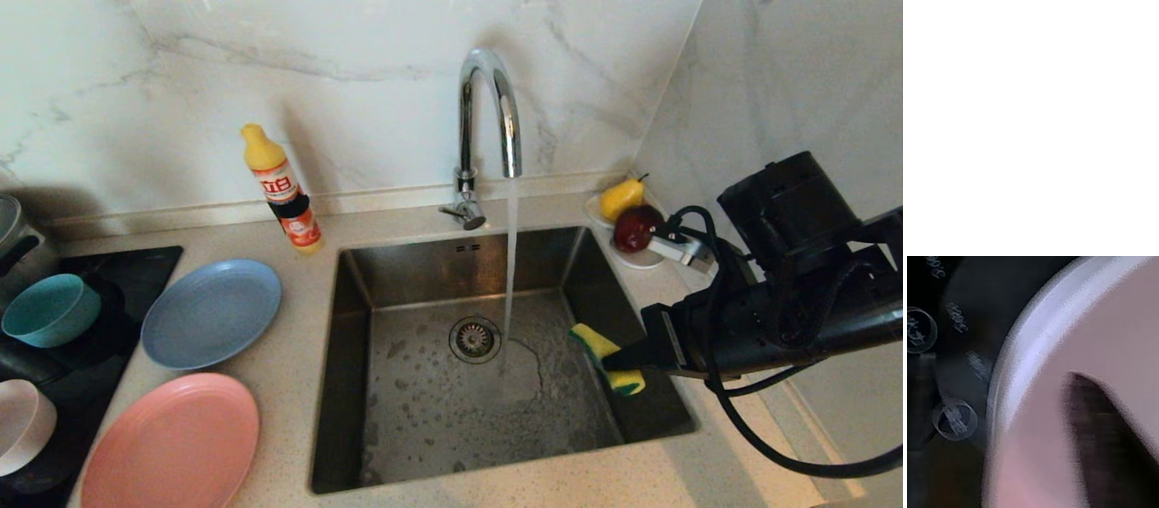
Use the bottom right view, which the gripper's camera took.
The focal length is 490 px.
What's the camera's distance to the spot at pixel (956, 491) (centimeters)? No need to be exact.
17 cm

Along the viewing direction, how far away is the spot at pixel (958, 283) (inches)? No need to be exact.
6 in

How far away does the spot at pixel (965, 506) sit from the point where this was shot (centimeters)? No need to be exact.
18 cm

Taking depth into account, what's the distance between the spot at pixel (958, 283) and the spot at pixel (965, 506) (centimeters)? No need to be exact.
8 cm

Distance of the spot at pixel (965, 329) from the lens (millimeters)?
154 mm

